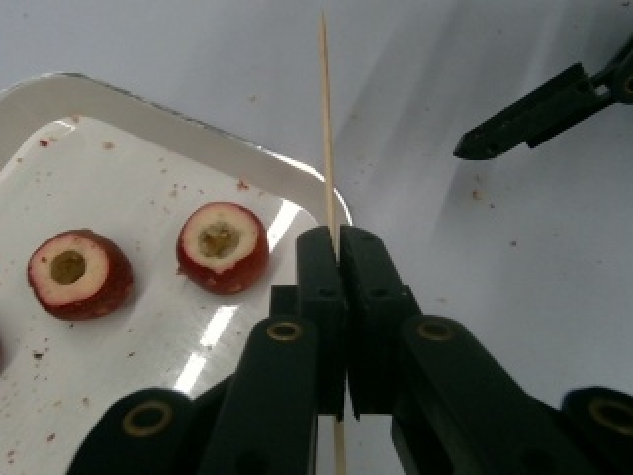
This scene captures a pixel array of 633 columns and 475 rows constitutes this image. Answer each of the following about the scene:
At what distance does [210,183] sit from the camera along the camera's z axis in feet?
0.543

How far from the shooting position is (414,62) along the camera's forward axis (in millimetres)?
197

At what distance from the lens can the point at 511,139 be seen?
5.25 inches

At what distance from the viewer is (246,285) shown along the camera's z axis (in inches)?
5.59

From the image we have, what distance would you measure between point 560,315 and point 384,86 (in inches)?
4.55

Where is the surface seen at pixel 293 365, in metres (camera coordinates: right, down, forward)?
(-0.003, 0.018, 0.061)

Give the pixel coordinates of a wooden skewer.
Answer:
[327, 119]

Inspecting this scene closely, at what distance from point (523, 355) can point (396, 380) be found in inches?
3.85

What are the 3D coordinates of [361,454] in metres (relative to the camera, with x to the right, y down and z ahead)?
(0.014, 0.069, 0.137)

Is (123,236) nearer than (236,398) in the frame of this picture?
No

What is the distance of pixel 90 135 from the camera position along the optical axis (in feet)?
0.558

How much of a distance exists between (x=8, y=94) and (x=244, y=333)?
12.9 cm

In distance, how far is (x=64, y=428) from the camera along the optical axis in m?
0.131

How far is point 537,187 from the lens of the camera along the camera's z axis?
0.579 feet

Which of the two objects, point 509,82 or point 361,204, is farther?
point 509,82

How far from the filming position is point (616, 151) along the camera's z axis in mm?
185

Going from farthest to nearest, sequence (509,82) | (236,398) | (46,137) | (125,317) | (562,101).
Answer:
(509,82), (46,137), (125,317), (562,101), (236,398)

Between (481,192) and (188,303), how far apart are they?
0.395 feet
